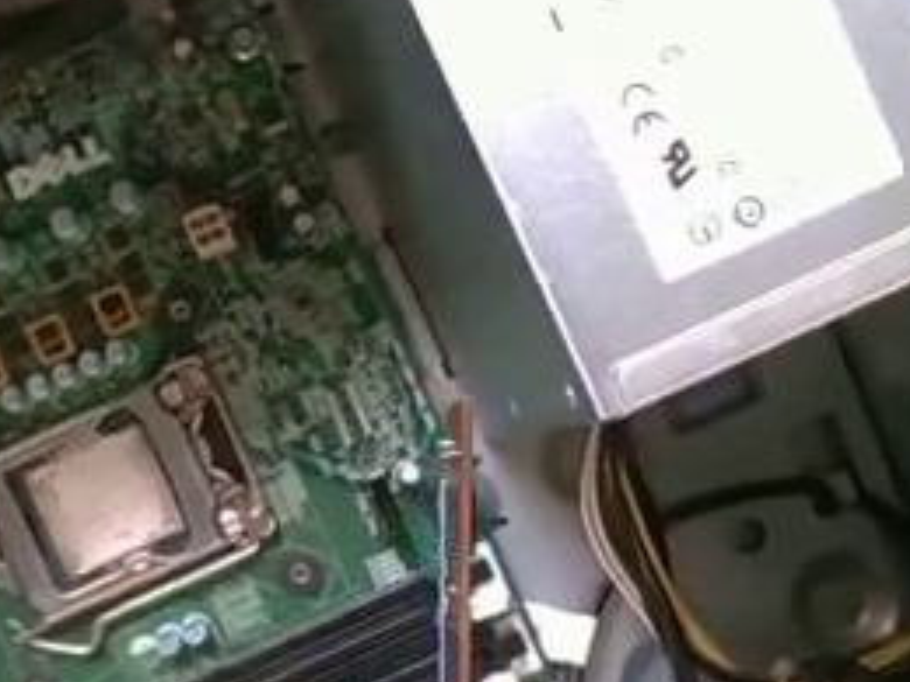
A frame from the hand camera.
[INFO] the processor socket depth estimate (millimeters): 354
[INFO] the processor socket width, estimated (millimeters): 67
